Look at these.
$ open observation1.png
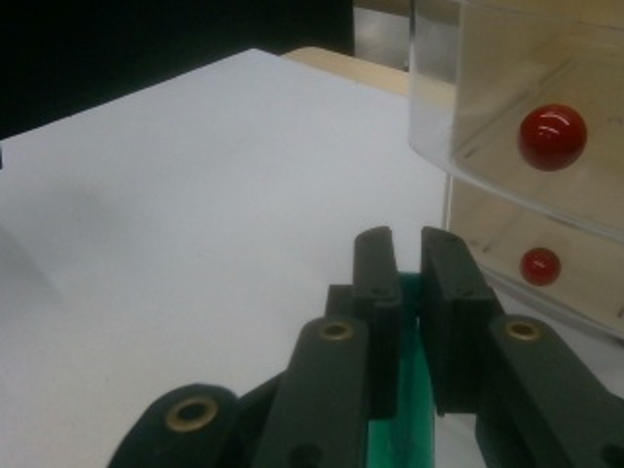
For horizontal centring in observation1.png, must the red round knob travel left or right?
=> Left
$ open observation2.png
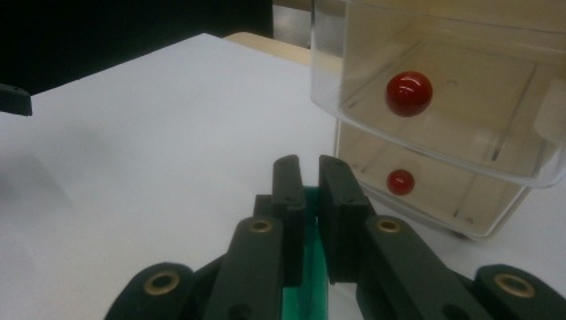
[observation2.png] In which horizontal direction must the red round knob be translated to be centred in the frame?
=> Left
